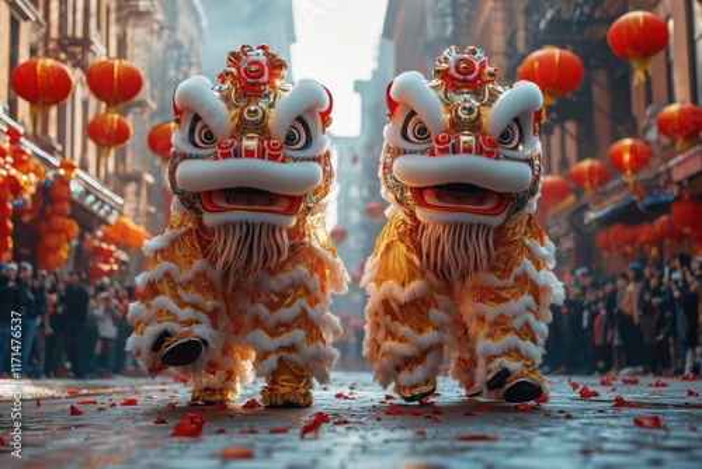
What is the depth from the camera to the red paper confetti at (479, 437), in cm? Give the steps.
Edge pixels: (456, 437), (496, 437)
True size across the line of sight ≈ 19.5 cm
Apparent size = 496 − 456 = 40 px
Focal length ≈ 1190 px
Depth = focal length × true size ÷ apparent size = 1190 × 19.5 ÷ 40 = 580.1 cm
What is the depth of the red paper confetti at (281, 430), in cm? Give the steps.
Edge pixels: (269, 431), (290, 429)
True size across the line of sight ≈ 11.5 cm
Apparent size = √((290 − 269)² + (431 − 429)²) = 21 px
Depth = focal length × true size ÷ apparent size = 1190 × 11.5 ÷ 21 = 651.7 cm
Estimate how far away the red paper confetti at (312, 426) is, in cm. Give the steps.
Edge pixels: (301, 437), (325, 413)
True size across the line of sight ≈ 18.0 cm
Apparent size = √((325 − 301)² + (437 − 413)²) = 34 px
Depth = focal length × true size ÷ apparent size = 1190 × 18.0 ÷ 34 = 630.0 cm
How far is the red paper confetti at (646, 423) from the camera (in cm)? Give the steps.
Edge pixels: (633, 422), (662, 422)
True size across the line of sight ≈ 15.5 cm
Apparent size = 662 − 633 = 29 px
Depth = focal length × true size ÷ apparent size = 1190 × 15.5 ÷ 29 = 636.0 cm
